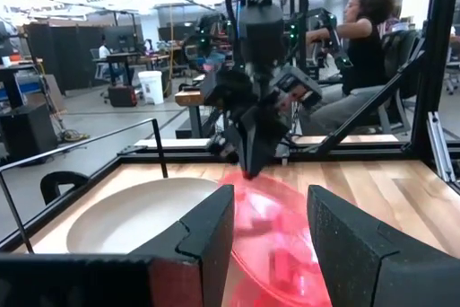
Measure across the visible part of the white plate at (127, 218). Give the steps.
Actual size ≈ 19.7 cm
Edge pixels: (68, 249), (208, 179)
Size in the image = √((208 − 68)² + (249 − 179)²) = 157 px
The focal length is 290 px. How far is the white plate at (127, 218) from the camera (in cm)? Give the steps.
Depth = focal length × actual size / size in the image = 290 × 19.7 / 157 = 36.4 cm
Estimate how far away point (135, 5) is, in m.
4.520
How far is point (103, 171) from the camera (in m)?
0.684
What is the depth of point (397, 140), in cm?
76.6
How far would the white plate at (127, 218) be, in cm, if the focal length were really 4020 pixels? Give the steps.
Depth = focal length × actual size / size in the image = 4020 × 19.7 / 157 = 504.4 cm
